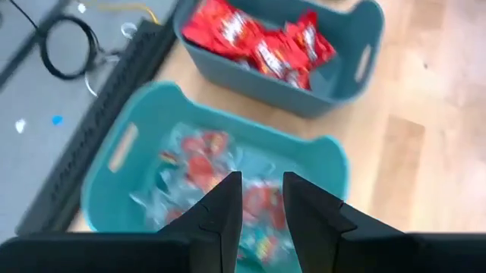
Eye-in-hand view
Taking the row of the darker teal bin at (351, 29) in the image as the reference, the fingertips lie below it.
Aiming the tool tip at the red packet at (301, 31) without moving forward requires 5.8 cm right and 7.7 cm up.
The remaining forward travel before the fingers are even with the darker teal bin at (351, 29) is 22.7 cm.
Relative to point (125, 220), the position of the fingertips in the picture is higher.
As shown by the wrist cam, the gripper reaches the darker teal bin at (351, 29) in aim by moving up.
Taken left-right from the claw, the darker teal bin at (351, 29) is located 11.9 cm right.
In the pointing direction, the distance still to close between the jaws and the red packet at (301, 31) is 23.4 cm.
